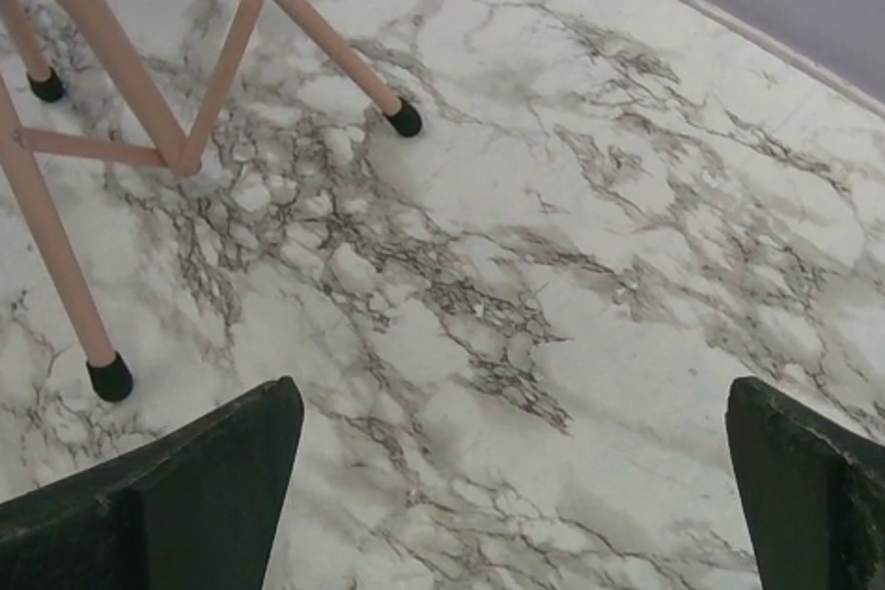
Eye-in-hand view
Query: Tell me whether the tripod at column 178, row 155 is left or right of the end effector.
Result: Left.
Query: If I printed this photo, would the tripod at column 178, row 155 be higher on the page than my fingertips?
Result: Yes.
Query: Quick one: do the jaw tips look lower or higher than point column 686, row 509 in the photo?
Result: Higher.
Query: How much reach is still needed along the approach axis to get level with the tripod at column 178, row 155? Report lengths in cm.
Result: 27.4 cm.
